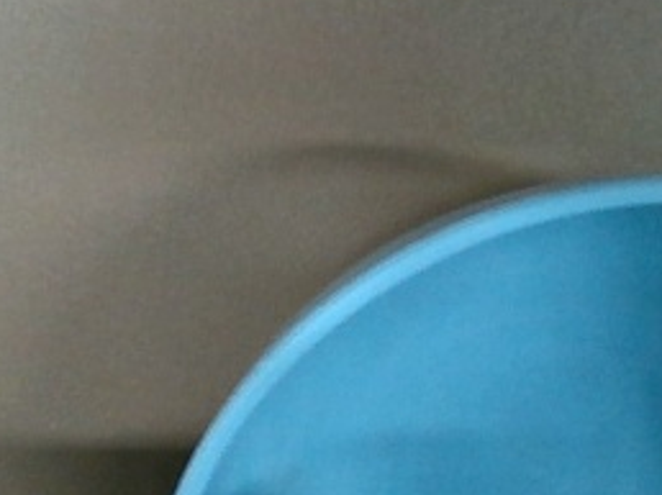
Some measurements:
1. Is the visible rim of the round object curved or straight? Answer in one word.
Curved
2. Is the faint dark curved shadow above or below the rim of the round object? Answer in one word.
Above
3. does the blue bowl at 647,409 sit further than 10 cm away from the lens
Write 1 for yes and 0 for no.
1
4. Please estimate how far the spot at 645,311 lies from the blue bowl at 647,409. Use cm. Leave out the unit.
2.0
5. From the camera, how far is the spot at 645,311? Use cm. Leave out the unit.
17.9
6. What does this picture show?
A blurry close-up of part of a round, rimmed blue object against a plain grey-brown surface.
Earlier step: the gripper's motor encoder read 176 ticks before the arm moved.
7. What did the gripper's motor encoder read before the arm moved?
176 ticks
